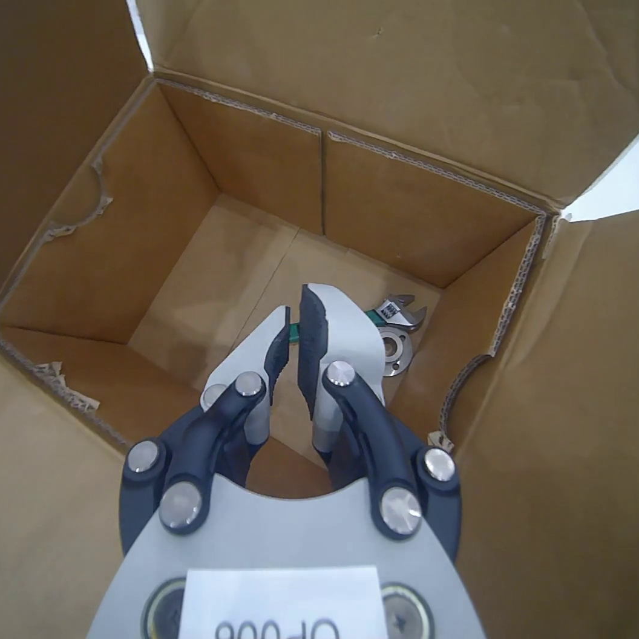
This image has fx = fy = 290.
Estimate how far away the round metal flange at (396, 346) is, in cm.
29.0
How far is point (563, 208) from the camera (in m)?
0.151
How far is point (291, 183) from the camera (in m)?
0.260
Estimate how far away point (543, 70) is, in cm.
11.1
